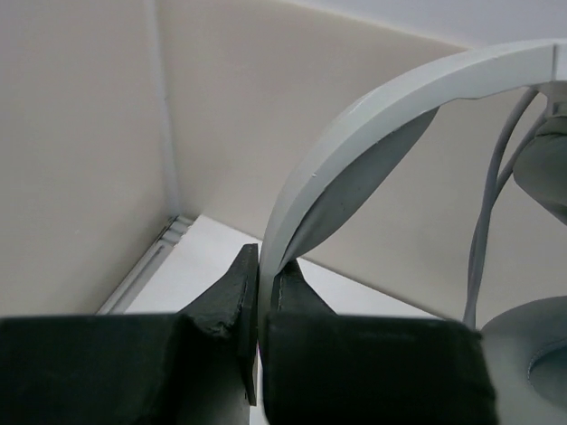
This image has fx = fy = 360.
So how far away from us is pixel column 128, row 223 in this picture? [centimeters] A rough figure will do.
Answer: 65
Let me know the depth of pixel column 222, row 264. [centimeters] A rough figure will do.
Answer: 73
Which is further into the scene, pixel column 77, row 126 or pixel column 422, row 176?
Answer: pixel column 422, row 176
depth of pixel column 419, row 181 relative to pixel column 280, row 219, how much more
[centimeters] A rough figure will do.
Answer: 44
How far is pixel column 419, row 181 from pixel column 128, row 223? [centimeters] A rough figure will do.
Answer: 51
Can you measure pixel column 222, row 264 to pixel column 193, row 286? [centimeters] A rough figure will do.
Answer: 7
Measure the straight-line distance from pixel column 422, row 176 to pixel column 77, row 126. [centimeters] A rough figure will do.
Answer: 48
